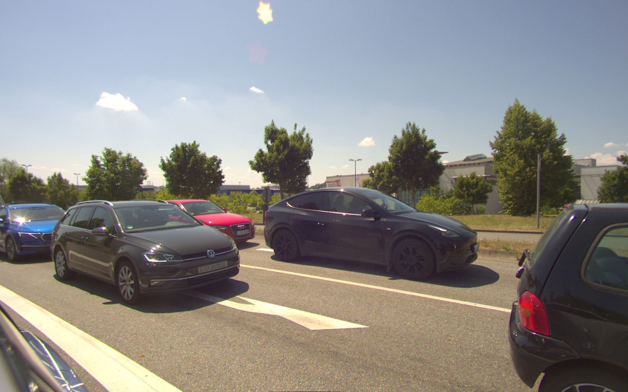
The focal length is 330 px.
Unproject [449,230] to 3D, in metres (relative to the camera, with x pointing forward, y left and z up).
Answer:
(5.45, -2.35, -0.58)

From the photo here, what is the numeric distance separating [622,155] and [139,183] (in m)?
53.5

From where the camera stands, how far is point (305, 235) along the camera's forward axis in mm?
6916

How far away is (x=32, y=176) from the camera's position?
42.8 metres

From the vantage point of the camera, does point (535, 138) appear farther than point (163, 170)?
No

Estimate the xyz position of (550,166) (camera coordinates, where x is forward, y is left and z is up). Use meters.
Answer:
(21.92, -16.21, 1.86)

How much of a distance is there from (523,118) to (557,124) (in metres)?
2.09

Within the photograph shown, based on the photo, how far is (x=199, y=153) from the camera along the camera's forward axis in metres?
39.8

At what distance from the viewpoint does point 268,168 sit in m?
28.6

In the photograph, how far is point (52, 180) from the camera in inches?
2219

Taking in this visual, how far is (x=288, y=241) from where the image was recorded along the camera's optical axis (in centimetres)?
724

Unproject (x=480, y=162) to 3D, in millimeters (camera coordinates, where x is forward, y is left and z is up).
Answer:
(79813, -41868, 7645)

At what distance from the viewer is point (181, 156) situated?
36.6 meters

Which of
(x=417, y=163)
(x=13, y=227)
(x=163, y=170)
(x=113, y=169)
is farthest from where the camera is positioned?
(x=113, y=169)

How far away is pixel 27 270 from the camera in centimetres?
727

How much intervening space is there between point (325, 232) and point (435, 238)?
2121 millimetres

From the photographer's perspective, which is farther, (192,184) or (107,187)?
(107,187)

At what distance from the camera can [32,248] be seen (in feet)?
26.6

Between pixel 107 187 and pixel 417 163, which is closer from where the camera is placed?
pixel 417 163

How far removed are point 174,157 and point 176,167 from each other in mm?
1485

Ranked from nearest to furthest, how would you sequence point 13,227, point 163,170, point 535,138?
point 13,227, point 535,138, point 163,170

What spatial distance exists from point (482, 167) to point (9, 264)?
84.2m

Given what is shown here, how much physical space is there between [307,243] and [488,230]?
10042mm
